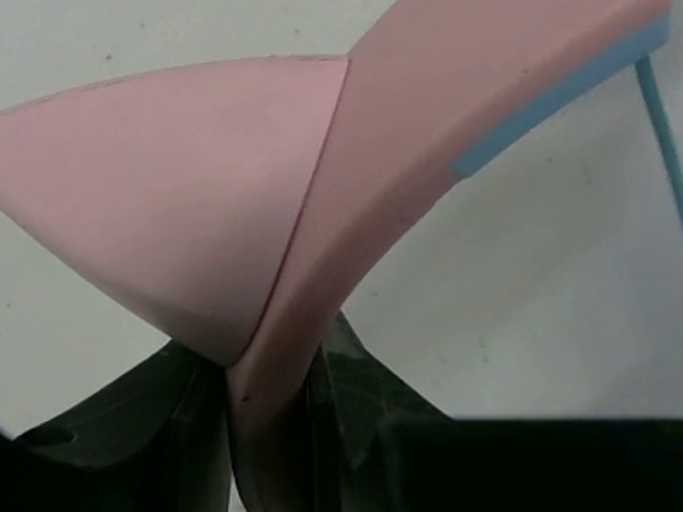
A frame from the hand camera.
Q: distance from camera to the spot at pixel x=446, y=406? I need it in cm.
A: 32.6 cm.
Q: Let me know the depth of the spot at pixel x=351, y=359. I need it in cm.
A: 10.5 cm.
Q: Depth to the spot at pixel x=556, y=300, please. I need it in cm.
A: 31.3 cm.
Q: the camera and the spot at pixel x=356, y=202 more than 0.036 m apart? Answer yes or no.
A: Yes.
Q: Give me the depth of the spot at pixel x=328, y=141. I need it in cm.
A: 8.2 cm.
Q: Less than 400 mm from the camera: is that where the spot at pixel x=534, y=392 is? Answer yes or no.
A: Yes.
